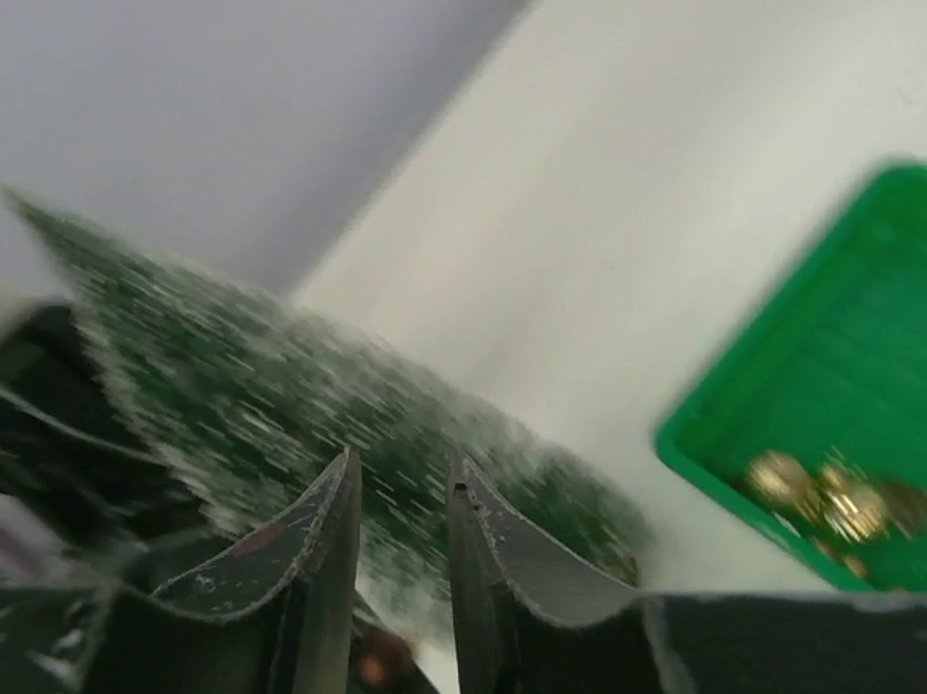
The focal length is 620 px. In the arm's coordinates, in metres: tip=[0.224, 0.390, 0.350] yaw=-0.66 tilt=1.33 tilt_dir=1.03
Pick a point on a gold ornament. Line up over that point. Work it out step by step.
Gold ornament: at (780, 482)
Going straight down, the gripper lands at: (629, 593)
Error right in the picture ≈ 0.105 m
Error up in the picture ≈ 0.059 m
Picture right, in the arm's axes = (cos(yaw), sin(yaw)) = (cos(-0.66), sin(-0.66)) = (0.790, -0.613)
Picture up, in the arm's axes = (-sin(yaw), cos(yaw)) = (0.613, 0.790)
Move = error right · picture right + error up · picture up = 0.105 · (0.790, -0.613) + 0.059 · (0.613, 0.790) = (0.119, -0.018) m
Goal = tip + move = (0.224, 0.390) + (0.119, -0.018) = (0.343, 0.372) m
Distance to move = √(0.119² + (-0.018)²) = 0.120 m
Lined up to begin with (within 0.02 m)? 0.120 ≥ 0.02, so no
